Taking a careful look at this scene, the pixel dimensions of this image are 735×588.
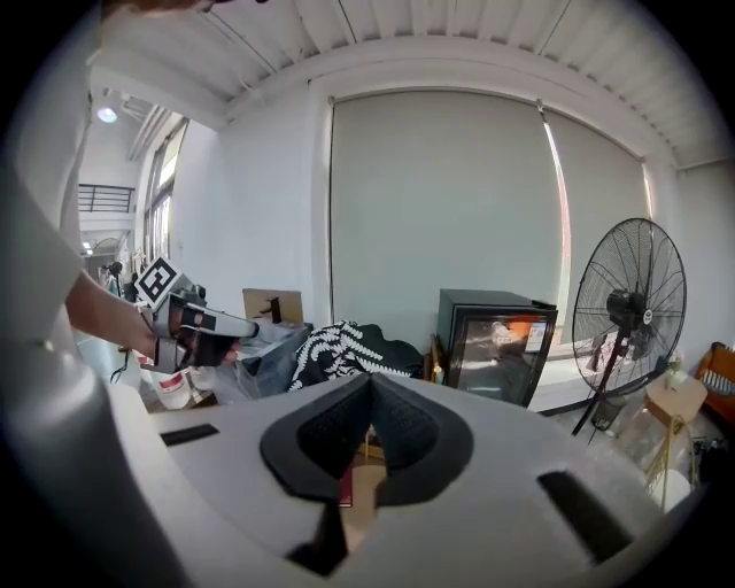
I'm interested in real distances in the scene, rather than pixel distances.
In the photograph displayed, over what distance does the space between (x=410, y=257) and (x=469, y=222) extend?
0.470 metres

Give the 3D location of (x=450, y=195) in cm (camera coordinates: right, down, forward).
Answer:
(55.1, -64.3, 103.0)

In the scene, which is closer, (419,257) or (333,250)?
(419,257)

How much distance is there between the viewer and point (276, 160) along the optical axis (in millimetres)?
1052

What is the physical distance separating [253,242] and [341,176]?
0.858 meters

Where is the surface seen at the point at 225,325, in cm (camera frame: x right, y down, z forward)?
(-19.3, 4.7, 19.2)

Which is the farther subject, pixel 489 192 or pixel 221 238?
pixel 221 238

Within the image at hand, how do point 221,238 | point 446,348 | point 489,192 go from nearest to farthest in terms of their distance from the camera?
point 446,348
point 489,192
point 221,238

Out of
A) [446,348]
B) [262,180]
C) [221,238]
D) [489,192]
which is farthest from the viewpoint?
[221,238]

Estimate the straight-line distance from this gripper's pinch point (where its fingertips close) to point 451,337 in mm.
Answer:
558

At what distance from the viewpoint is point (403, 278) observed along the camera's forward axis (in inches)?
47.19

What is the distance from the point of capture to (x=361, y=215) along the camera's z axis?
1.202 m

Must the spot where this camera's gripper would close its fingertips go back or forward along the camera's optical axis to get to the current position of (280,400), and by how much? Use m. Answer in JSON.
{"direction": "back", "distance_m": 0.038}

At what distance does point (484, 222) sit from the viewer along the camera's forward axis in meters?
1.003

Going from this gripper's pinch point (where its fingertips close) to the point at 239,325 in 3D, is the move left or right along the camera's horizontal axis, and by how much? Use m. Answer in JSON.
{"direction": "left", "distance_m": 0.168}

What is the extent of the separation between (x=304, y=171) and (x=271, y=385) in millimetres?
1291

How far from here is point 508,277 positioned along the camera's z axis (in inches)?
39.83

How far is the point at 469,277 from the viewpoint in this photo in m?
1.085

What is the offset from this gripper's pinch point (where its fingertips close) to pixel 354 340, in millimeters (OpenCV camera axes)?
(-62, 175, 670)

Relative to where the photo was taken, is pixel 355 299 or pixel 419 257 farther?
pixel 355 299

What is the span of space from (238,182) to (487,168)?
198.4 centimetres

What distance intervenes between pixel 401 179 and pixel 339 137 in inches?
26.07

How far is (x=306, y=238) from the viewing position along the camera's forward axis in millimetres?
1067

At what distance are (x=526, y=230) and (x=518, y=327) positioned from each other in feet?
3.007

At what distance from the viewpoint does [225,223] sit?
1.242 meters

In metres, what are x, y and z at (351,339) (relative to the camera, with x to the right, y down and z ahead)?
(-0.080, 0.224, 0.780)

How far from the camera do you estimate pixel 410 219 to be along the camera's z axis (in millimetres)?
1127
